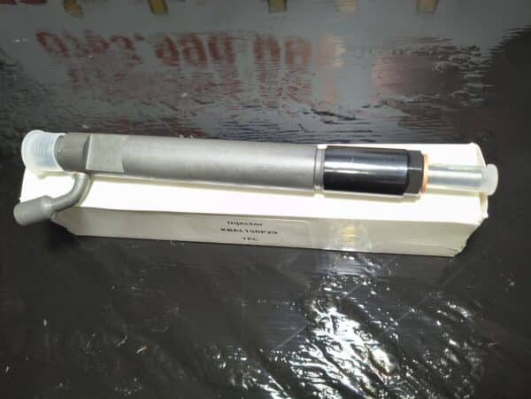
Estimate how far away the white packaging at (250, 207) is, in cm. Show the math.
Endpoints: (18, 198), (488, 198)
Actual size: about 27.1 cm
Size in pixels = 488 - 18 = 470 px
Focal length: about 400 px
Distance from the camera = focal length * actual size / size in pixels = 400 * 27.1 / 470 = 23.1 cm
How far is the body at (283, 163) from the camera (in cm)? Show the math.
Endpoints: (22, 146), (482, 178)
Actual size: about 23.1 cm
Size in pixels = sqrt((482 - 22)^2 + (178 - 146)^2) = 461 px
Distance from the camera = focal length * actual size / size in pixels = 400 * 23.1 / 461 = 20.0 cm
